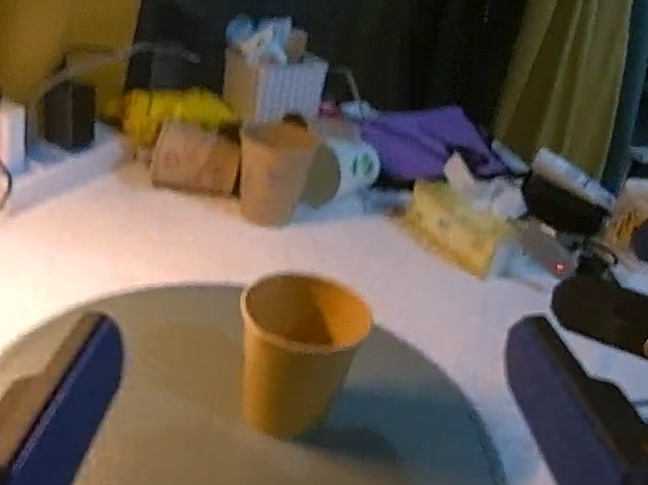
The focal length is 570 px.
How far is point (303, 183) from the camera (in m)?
0.54
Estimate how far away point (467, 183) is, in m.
0.55
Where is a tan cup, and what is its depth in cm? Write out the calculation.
Pixel: (305, 326)
Edges: (306, 274), (308, 429)
Size in pixels = sqrt((308 - 306)**2 + (429 - 274)**2) = 155 px
True size ~ 9.0 cm
Depth = focal length * true size / size in pixels = 570 * 9.0 / 155 = 33.1 cm
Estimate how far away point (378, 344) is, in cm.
40.1
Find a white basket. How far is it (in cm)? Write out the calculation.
Pixel: (258, 90)
Edges: (223, 84), (322, 93)
Size in pixels = sqrt((322 - 223)**2 + (93 - 84)**2) = 99 px
True size ~ 12.1 cm
Depth = focal length * true size / size in pixels = 570 * 12.1 / 99 = 69.7 cm
